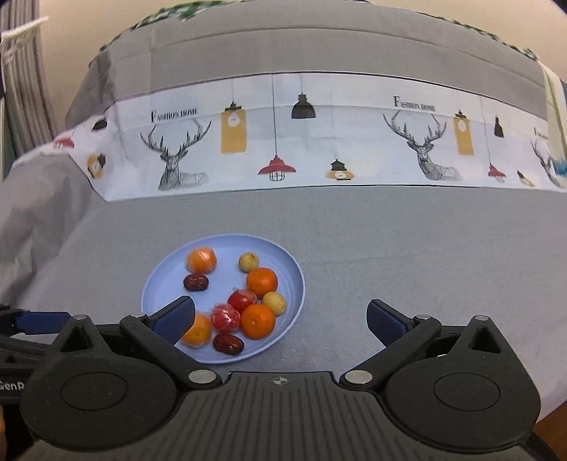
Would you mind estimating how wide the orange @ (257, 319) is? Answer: Looks like 36 mm.
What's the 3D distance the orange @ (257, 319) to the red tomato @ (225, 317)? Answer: That's roughly 33 mm.
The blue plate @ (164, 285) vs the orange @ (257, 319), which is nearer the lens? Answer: The orange, it seems.
